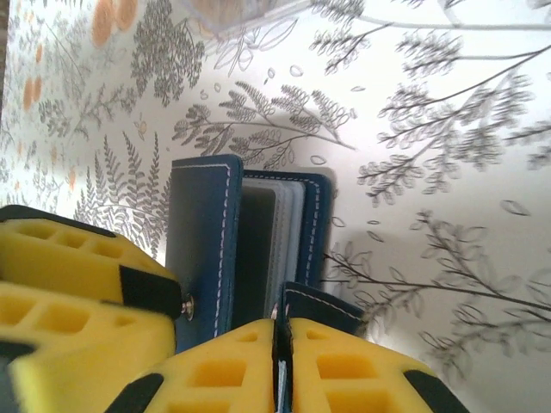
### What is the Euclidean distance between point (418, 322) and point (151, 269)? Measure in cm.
They're about 9.0 cm apart.

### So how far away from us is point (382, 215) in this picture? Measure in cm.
Roughly 10.5 cm from the viewpoint.

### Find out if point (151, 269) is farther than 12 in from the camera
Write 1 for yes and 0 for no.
0

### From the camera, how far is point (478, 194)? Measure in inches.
Point (478, 194) sits about 3.4 in away.

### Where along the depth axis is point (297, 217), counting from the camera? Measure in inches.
Its depth is about 4.5 in.

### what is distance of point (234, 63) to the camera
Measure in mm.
Maybe 153 mm.

